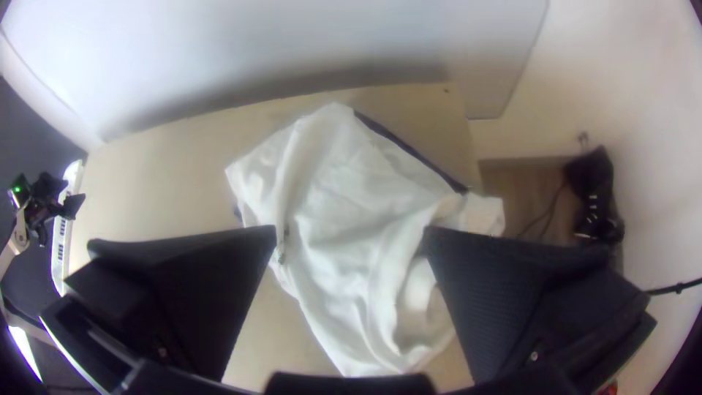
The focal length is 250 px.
Q: How much deeper does the surface at (x=566, y=177) sit in the image than the surface at (x=282, y=347) in mm? A rough figure will do.
A: By about 826 mm.
Q: Tell me how far into the scene the surface at (x=447, y=42) sits, measured from the camera. [mm] A rough figure will do.
A: Maybe 500 mm.
Q: Given the surface at (x=293, y=195) and the surface at (x=235, y=314), return the one closer to the camera.
A: The surface at (x=235, y=314).
Q: So how far away from us is the surface at (x=213, y=167) in this picture in mm? A rough figure will do.
A: About 398 mm from the camera.
